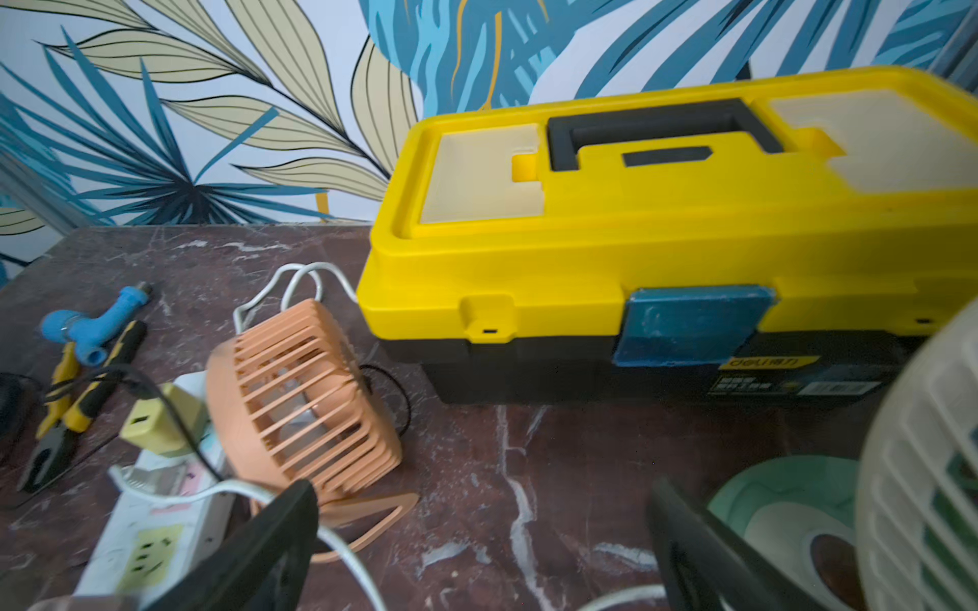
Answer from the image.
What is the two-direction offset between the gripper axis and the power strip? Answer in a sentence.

Aiming the tool tip at the power strip without moving forward requires 24.0 cm to the left and 17.0 cm down.

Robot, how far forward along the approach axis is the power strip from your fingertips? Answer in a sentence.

The forward offset of the power strip from the gripper's fingertips along the tool axis is 8.6 cm.

